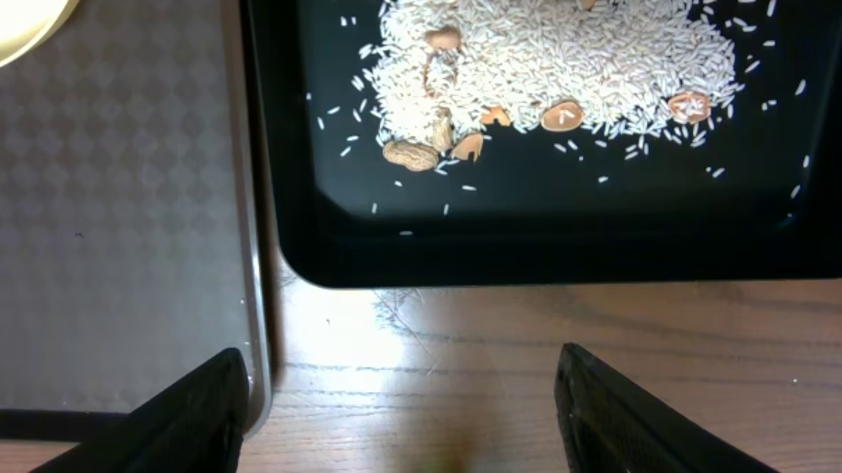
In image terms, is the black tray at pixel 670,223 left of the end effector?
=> no
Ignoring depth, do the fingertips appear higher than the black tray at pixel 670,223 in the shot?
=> no
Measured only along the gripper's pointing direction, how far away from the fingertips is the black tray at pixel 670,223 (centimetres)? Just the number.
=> 14.1
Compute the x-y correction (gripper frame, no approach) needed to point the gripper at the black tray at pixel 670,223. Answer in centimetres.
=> right 14.4, down 2.7
